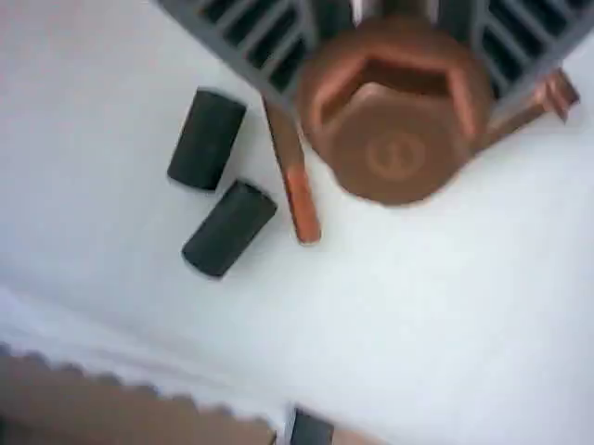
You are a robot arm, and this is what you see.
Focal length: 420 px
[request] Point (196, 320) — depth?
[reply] 0.295 metres
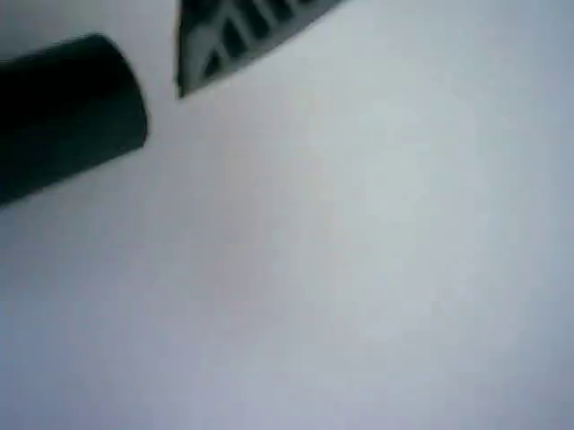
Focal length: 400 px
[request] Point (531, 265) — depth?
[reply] 0.133 metres
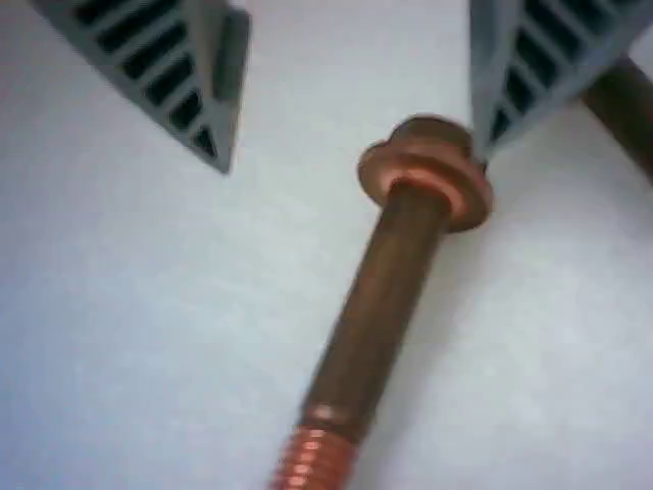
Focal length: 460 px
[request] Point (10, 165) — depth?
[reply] 0.148 metres
